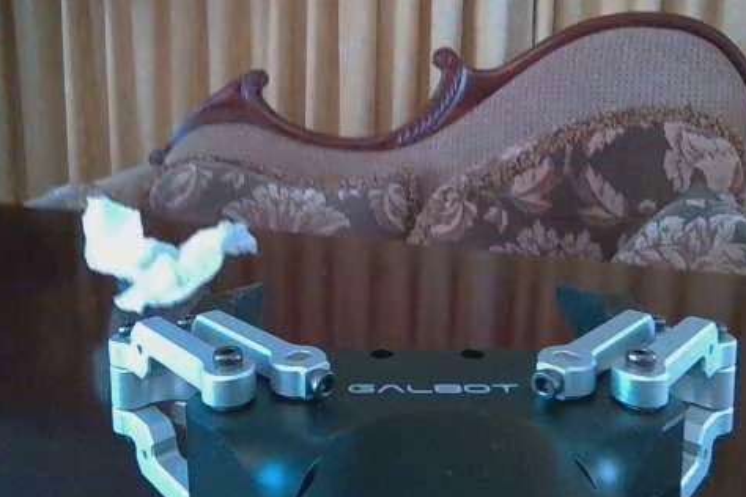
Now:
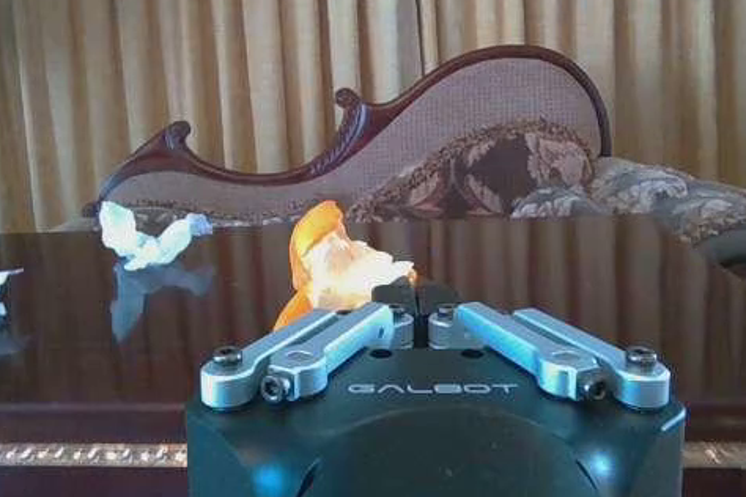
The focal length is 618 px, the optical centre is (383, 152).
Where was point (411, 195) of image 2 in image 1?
[514, 183]
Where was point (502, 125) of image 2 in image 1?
[635, 109]
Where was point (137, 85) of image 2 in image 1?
[220, 27]
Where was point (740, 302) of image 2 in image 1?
out of view
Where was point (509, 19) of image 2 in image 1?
out of view
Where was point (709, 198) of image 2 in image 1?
out of view
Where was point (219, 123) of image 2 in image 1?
[302, 75]
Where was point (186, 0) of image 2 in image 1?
out of view
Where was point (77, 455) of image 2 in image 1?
out of view
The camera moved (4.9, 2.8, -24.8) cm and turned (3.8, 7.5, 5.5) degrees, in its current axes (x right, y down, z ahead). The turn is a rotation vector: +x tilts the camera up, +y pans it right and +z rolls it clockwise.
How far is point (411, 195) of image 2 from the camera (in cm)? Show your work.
Match in image 1: (514, 183)
Lens distortion: small
With the camera's turn undone = (514, 183) rotated by (-3.8, -7.5, -5.5) degrees = (436, 215)
Shift in x = 436 − 411 = 25 px
Pixels from centre = 436 − 383 = 53 px
Depth = (focal length × move right − pixels from centre × move ahead) ÷ shift = (618 × 4.9 − 53 × (-24.8)) ÷ 25 = (3028.2 − (-1314.4)) ÷ 25 = 4342.6 ÷ 25 = 173.7 cm
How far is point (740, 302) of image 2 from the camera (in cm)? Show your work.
Match in image 1: out of view, so can't triangulate
Depth ≈ 47.5 cm
